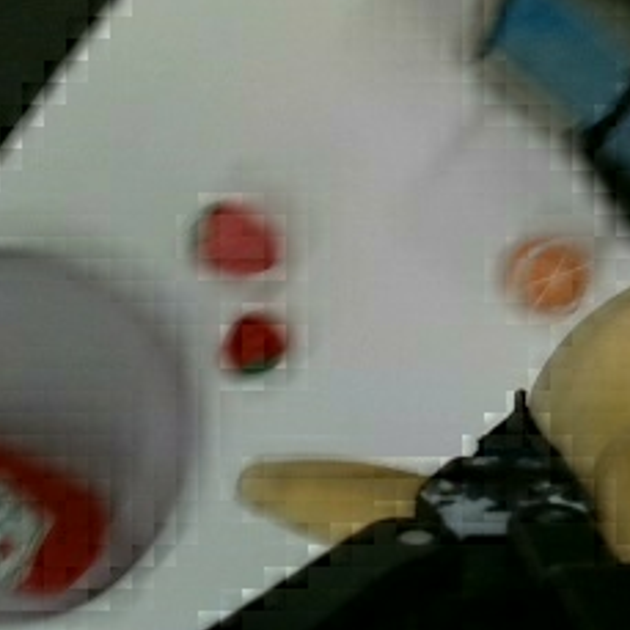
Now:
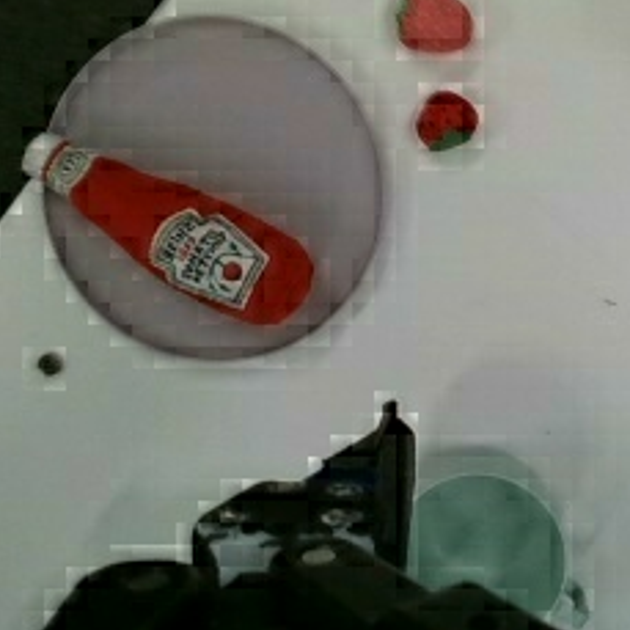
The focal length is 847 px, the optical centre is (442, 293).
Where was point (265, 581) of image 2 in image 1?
on the gripper
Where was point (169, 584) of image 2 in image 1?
on the gripper
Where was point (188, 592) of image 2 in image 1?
on the gripper
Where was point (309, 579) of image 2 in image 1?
on the gripper
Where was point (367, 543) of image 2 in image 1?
on the gripper
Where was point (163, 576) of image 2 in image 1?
on the gripper
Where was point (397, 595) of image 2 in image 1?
on the gripper
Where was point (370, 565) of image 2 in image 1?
on the gripper
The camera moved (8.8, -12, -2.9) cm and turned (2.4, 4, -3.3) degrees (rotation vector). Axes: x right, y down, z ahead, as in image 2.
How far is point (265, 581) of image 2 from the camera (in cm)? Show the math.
In image 1: it moves with the camera, so can't triangulate
Estimated depth: about 10.1 cm
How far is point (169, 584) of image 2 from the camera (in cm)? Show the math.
In image 1: it moves with the camera, so can't triangulate
Estimated depth: about 9.2 cm
